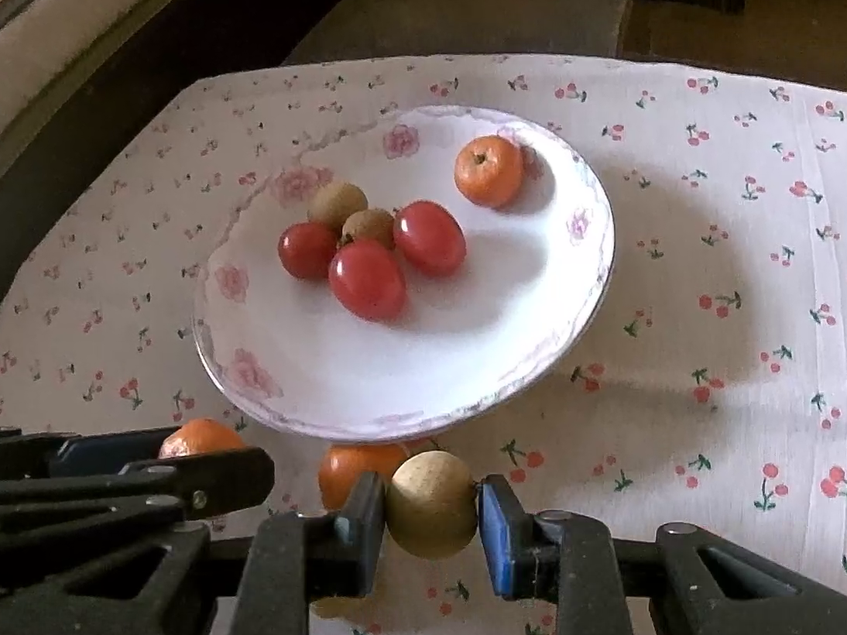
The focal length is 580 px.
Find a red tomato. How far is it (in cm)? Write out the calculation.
Position in the image: (429, 235)
Edges: (408, 260), (452, 216)
Apparent size = √((452 - 408)² + (260 - 216)²) = 62 px
Physical size ≈ 2.7 cm
Depth = focal length × physical size / apparent size = 580 × 2.7 / 62 = 25.3 cm
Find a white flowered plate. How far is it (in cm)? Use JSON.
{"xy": [291, 358], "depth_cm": 24.9}
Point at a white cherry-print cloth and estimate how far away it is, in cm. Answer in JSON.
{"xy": [794, 375], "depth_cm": 19.7}
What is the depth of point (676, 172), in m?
0.267
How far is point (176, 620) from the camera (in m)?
0.066
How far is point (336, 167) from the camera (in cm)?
29.5
